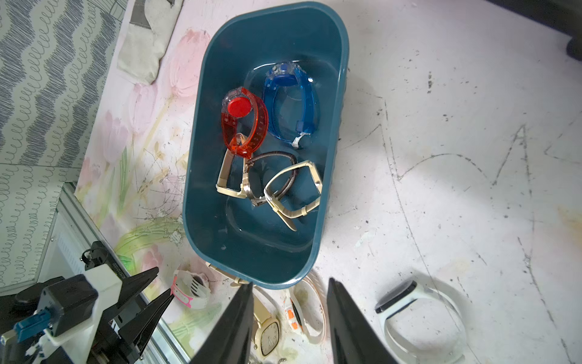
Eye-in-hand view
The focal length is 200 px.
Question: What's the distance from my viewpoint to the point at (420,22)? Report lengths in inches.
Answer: About 7.8 inches from the camera.

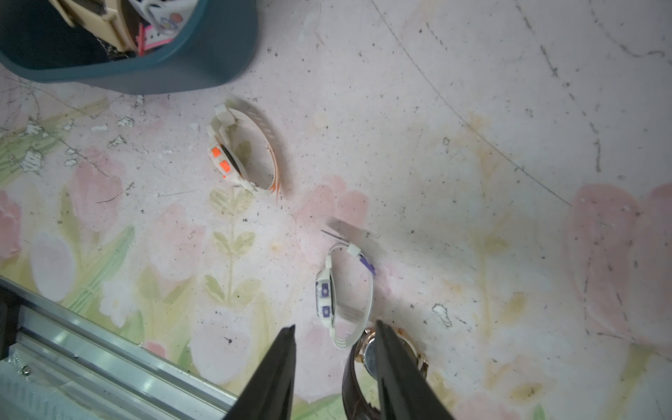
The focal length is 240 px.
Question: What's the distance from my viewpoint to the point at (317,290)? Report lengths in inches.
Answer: About 6.1 inches from the camera.

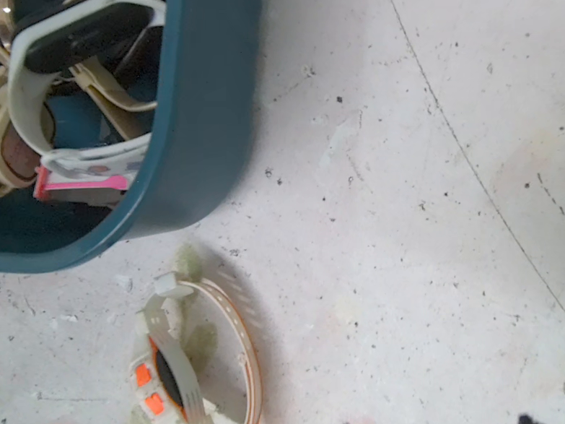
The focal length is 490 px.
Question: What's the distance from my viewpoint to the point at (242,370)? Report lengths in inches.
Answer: About 8.7 inches from the camera.

